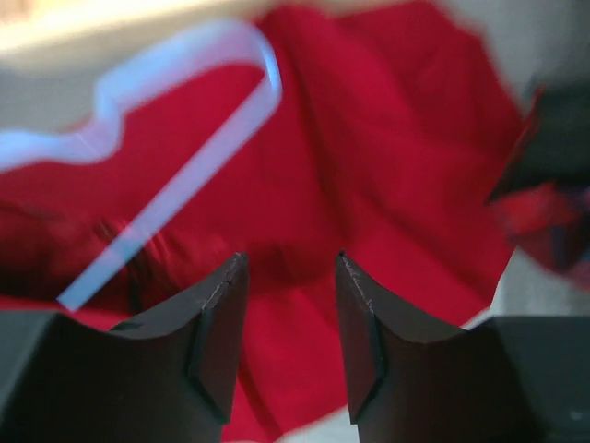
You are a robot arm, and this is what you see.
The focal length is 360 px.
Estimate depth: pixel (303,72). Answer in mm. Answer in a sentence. Seen from the camera, pixel (303,72) lies at a depth of 286 mm.
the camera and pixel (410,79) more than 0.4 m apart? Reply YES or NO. NO
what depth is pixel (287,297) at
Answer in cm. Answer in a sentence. The estimated depth of pixel (287,297) from the camera is 29.9 cm.
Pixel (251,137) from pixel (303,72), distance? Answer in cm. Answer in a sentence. The distance separating pixel (251,137) and pixel (303,72) is roughly 6.8 cm.
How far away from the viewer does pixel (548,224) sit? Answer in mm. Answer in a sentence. The estimated depth of pixel (548,224) from the camera is 156 mm.
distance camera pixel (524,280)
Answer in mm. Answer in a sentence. Pixel (524,280) lies at roughly 253 mm from the camera.
